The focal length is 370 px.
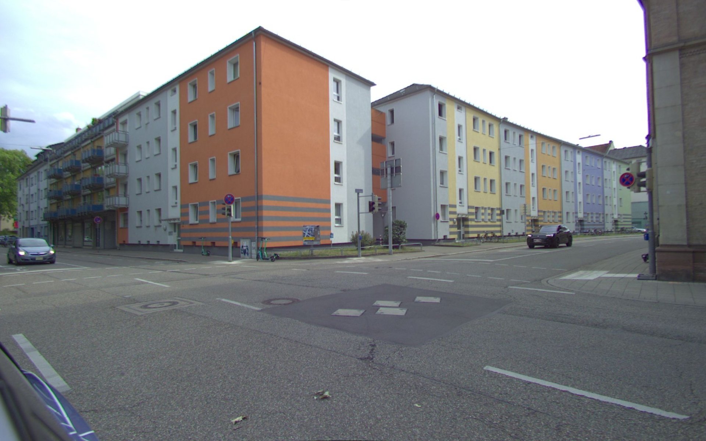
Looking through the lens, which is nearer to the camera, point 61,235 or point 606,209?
point 61,235

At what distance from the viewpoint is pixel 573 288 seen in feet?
31.3

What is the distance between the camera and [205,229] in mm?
23809

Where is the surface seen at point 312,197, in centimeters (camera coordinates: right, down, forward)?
(-219, -134, 2282)

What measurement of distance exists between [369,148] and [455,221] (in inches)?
388

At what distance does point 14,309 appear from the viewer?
26.5 feet

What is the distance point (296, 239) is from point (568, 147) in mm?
44830

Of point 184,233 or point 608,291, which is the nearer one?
point 608,291

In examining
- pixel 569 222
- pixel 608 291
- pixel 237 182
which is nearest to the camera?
pixel 608 291

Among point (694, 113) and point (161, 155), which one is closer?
point (694, 113)

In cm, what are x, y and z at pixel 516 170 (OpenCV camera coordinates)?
(1842, -521, 4012)

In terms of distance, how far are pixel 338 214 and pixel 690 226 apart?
18471mm

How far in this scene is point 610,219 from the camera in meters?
59.6

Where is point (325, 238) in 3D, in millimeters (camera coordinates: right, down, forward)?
(-1391, 1189, 23689)

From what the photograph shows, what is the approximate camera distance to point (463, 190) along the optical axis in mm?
32387

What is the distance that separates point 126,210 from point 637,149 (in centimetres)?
9413

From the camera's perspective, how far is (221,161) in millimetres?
22714

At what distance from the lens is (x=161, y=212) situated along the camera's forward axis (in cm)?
2827

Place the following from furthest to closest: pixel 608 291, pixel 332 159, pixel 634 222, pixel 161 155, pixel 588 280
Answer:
pixel 634 222, pixel 161 155, pixel 332 159, pixel 588 280, pixel 608 291

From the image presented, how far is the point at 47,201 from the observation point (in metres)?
53.6

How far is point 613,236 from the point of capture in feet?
175

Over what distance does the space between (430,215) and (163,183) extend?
2066cm

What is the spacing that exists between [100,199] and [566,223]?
56.0 m
